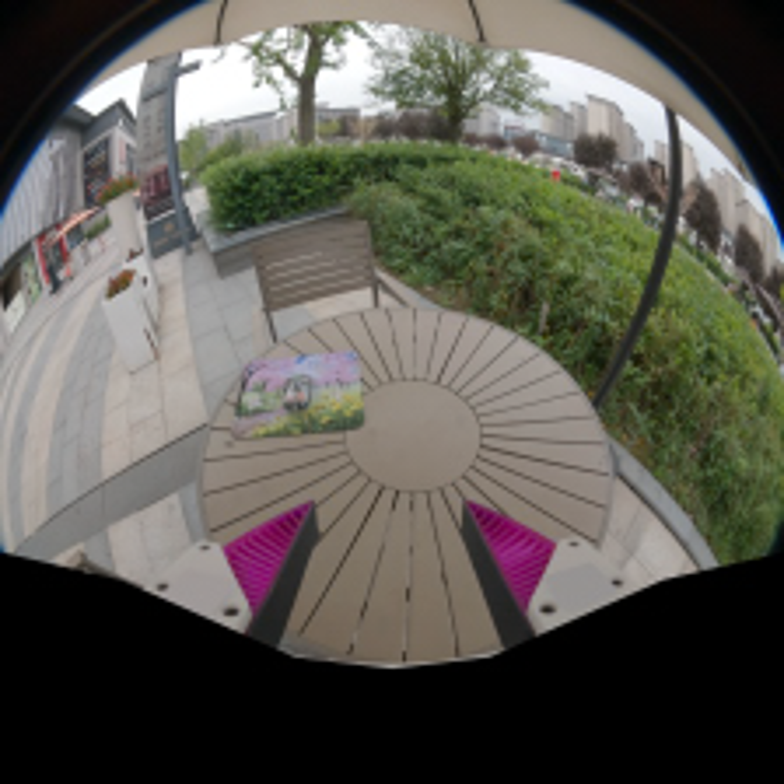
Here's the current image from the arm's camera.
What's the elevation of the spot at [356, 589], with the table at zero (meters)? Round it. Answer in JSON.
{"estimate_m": 0.00}
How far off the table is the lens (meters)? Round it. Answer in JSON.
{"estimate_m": 0.47}
